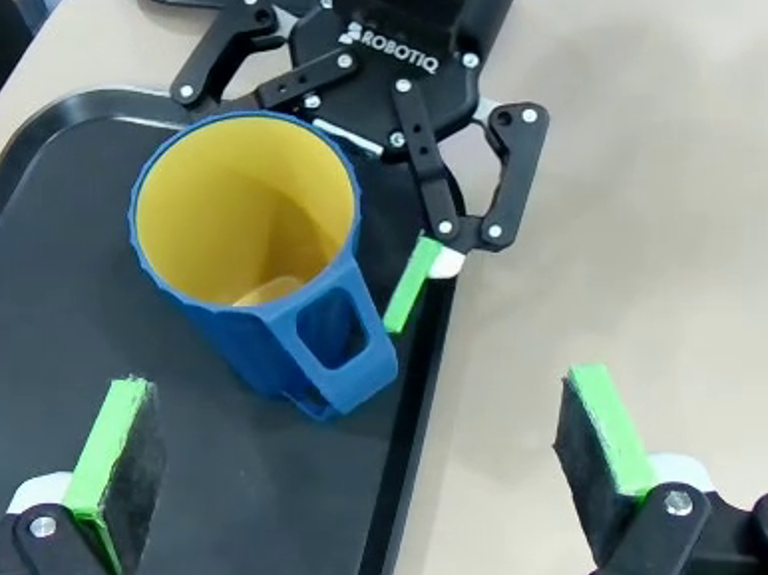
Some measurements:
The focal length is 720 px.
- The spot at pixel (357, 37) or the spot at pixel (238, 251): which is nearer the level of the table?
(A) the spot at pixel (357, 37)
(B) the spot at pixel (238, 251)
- B
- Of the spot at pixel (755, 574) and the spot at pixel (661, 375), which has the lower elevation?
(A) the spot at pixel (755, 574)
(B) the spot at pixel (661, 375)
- B
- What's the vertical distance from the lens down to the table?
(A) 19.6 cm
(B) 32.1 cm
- B
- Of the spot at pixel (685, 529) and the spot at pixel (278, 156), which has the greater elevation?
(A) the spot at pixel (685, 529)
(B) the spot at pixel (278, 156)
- A
